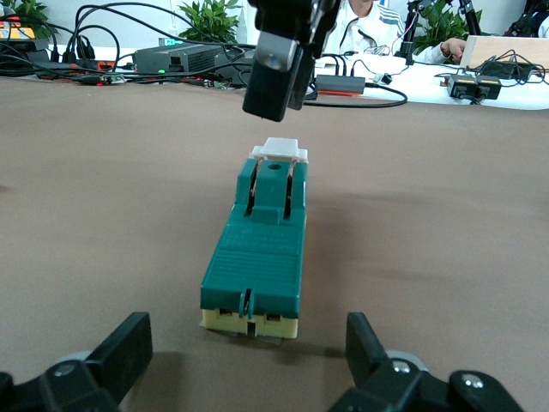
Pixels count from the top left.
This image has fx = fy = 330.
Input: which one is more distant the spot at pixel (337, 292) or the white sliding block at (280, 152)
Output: The white sliding block at (280, 152).
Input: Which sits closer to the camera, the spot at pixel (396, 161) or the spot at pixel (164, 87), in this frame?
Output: The spot at pixel (396, 161).
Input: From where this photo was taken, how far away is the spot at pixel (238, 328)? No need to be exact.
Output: 15 cm.
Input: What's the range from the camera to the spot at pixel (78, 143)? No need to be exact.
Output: 37 cm.
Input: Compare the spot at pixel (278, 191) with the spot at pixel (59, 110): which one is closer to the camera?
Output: The spot at pixel (278, 191).
